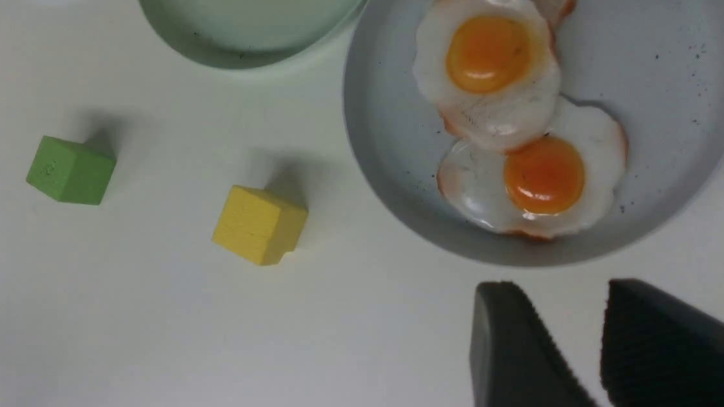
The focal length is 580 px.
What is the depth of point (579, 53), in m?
0.292
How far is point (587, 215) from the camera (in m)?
0.279
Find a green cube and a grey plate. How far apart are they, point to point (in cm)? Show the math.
Green cube: at (70, 172), depth ≈ 37.0 cm
Grey plate: at (643, 38), depth ≈ 28.1 cm
Difference in the image plane ≈ 31.9 cm
Depth difference = 37.0 - 28.1 = 8.9 cm
Distance = √(difference in the image plane² + depth difference²) = √(31.9² + 8.9²) = 33.1 cm
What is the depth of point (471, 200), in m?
0.301
